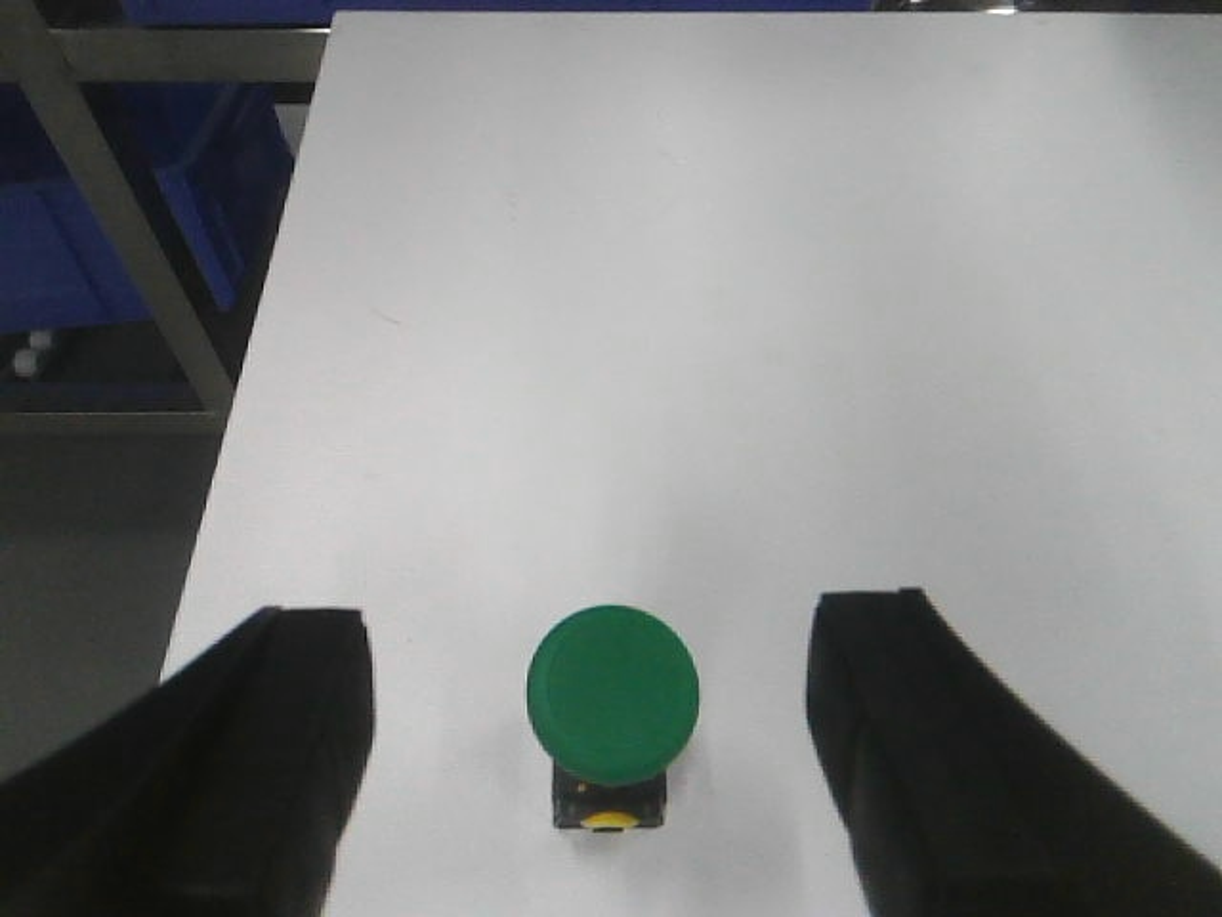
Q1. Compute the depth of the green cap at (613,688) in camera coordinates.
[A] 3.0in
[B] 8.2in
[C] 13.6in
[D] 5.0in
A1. B

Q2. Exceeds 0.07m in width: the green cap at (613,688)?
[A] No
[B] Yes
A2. A

